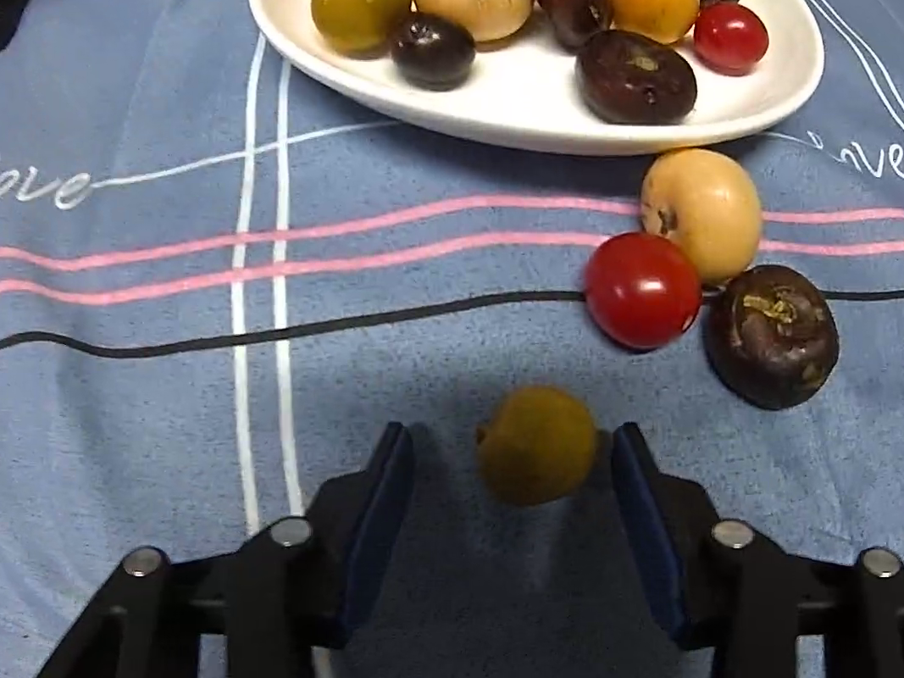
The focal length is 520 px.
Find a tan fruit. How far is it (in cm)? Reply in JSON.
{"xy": [699, 211], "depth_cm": 13.4}
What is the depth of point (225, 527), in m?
0.112
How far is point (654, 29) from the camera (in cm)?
18.1
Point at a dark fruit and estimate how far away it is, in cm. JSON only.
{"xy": [771, 336], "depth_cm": 13.0}
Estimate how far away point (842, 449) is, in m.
0.136
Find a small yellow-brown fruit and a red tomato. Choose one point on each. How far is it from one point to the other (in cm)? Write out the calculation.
Small yellow-brown fruit: pixel (536, 455), depth ≈ 11.2 cm
Red tomato: pixel (644, 289), depth ≈ 12.9 cm
Difference across the image ≈ 4.7 cm
Depth difference = 12.9 − 11.2 = 1.7 cm
Distance = √(difference across the image² + depth difference²) = √(4.7² + 1.7²) = 5.0 cm
